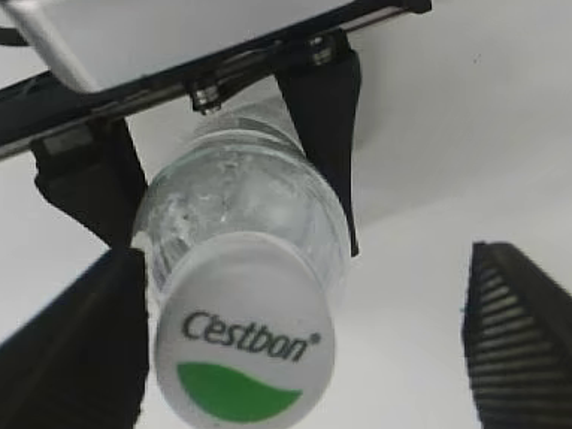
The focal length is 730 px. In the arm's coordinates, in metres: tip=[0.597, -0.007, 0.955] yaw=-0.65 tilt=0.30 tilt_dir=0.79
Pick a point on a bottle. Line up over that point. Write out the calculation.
Bottle: pixel (250, 334)
Where the gripper would land: (308, 282)
Error right in the image ~ -0.010 m
Error up in the image ~ -0.008 m
Image right, in the arm's axes = (cos(yaw), sin(yaw)) = (cos(-0.65), sin(-0.65)) = (0.796, -0.605)
Image up, in the arm's axes = (-sin(yaw), cos(yaw)) = (0.605, 0.796)
Move = error right * image right + error up * image up = -0.010 * (0.796, -0.605) + (-0.008) * (0.605, 0.796) = (-0.013, 0.000) m
Target = tip + move = (0.597, -0.007) + (-0.013, 0.000) = (0.584, -0.007) m
Distance to move = sqrt((-0.013)**2 + 0.000**2) = 0.013 m
Lined up to begin with (within 0.02 m)? 0.013 < 0.02, so yes
